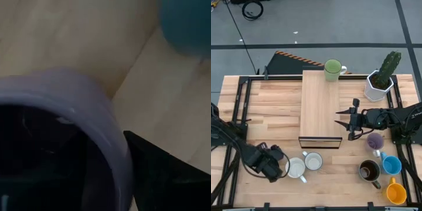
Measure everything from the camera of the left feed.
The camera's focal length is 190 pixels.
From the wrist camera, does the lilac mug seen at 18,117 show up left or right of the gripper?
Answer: left
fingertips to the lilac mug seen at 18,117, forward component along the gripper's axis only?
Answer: Approx. 4.1 cm.
